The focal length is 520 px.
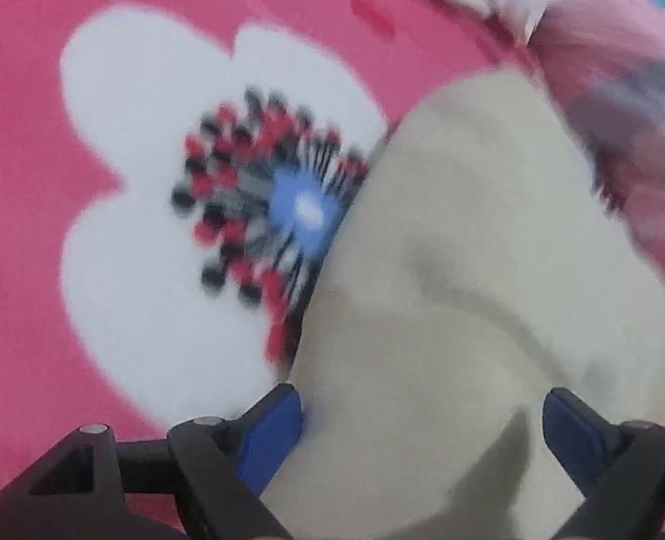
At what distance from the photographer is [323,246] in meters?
0.239

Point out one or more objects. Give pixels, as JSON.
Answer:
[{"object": "folded cream garment", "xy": [474, 244]}]

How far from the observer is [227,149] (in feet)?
0.741

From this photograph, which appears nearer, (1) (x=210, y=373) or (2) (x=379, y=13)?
(1) (x=210, y=373)

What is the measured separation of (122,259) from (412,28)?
1.165ft

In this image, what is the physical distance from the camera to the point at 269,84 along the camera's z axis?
26.4 cm

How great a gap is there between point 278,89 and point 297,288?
0.380 feet

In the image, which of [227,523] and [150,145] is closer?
[227,523]

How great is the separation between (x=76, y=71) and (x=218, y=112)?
71 mm

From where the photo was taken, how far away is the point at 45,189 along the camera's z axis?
6.25 inches

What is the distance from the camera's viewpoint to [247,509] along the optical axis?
7.1cm

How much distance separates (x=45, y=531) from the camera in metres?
0.061

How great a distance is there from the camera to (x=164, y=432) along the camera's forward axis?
0.507 ft

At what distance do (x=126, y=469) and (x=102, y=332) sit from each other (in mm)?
77

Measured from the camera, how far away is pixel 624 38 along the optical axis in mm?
500

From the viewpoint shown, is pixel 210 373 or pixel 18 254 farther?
pixel 210 373

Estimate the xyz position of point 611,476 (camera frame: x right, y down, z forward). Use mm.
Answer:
(44, 34, 70)

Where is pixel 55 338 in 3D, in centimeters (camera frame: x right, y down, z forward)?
(-8.6, 2.0, 14.3)
